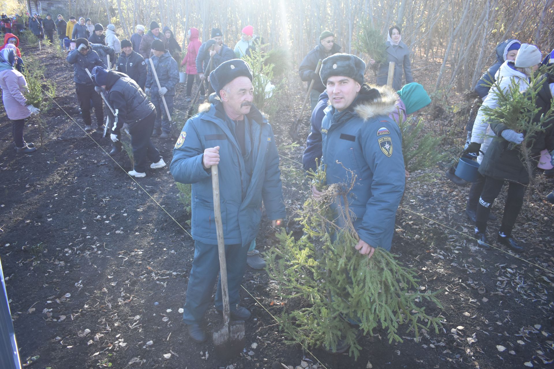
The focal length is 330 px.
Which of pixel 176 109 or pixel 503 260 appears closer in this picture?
pixel 503 260

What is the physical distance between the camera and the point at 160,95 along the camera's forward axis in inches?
287

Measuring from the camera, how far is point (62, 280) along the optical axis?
358 cm

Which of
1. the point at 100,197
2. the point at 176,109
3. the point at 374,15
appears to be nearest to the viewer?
the point at 100,197

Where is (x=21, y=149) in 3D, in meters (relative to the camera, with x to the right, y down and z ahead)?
(-5.29, -0.73, 6.83)

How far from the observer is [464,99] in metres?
7.77

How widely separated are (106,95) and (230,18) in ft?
44.1

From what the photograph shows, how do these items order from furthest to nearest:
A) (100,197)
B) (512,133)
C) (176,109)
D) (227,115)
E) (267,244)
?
(176,109) > (100,197) > (267,244) > (512,133) > (227,115)

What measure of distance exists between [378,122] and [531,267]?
2980 mm

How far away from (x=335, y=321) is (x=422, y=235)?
236 centimetres

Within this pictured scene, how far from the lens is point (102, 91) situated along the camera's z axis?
6.59 m

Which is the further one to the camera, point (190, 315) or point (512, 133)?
point (512, 133)

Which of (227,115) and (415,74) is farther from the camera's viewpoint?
(415,74)

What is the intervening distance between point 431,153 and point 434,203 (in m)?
1.54

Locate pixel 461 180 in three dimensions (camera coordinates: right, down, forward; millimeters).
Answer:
(2509, -61, 4480)

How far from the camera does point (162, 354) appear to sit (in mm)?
2732

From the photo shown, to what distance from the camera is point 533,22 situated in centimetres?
812

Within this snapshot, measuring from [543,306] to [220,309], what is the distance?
10.2ft

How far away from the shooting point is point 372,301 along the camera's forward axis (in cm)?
221

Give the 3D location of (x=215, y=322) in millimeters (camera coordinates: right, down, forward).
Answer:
(-566, 1263, 3018)

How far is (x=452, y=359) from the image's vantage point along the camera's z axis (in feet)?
8.78

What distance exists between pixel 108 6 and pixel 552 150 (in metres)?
23.6

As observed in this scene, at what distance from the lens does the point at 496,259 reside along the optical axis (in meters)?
3.81
